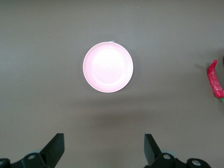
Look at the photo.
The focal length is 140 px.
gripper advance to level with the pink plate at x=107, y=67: 39 cm
